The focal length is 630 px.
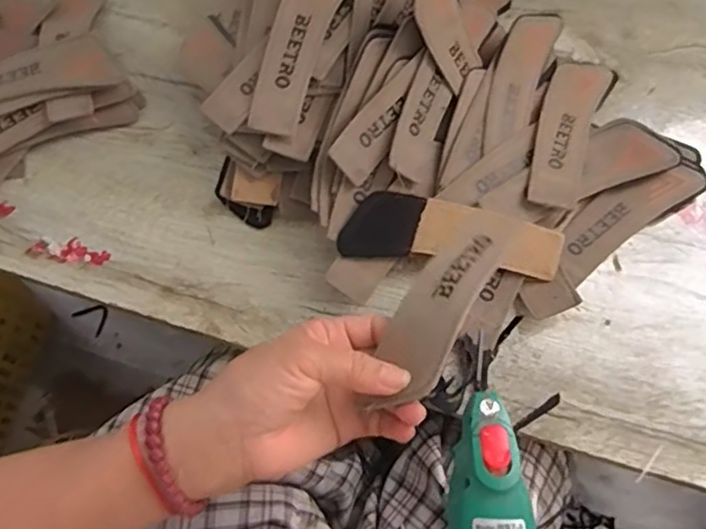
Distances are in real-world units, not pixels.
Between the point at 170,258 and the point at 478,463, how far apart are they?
309mm

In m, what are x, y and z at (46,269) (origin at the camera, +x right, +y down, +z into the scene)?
(-0.251, 0.004, 0.508)

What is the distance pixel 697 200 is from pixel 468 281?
298 mm

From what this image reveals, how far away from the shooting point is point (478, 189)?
506 millimetres

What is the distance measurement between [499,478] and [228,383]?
14.6 cm

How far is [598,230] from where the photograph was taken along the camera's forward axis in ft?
1.711

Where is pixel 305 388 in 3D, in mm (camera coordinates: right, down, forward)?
(-25, 66, 335)

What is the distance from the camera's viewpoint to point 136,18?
0.603 m

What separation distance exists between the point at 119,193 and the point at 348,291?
8.67 inches

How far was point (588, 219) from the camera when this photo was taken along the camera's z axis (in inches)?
20.64

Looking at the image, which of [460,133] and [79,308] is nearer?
[460,133]

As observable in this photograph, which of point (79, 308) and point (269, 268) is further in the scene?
point (79, 308)

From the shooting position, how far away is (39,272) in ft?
1.665

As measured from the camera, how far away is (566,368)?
1.602ft

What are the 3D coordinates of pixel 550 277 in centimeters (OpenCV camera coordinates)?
(15.3, 1.0, 49.4)

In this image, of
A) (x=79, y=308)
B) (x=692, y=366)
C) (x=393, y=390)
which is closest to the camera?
(x=393, y=390)

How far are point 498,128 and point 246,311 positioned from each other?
0.256 metres

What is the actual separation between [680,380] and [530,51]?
0.291 meters

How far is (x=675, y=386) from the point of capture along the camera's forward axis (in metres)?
0.484

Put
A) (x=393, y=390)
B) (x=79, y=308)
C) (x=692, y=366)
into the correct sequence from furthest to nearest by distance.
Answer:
(x=79, y=308) > (x=692, y=366) > (x=393, y=390)

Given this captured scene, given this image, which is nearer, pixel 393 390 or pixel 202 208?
pixel 393 390

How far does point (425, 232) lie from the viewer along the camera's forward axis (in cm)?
49.1

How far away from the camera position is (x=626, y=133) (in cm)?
53.0
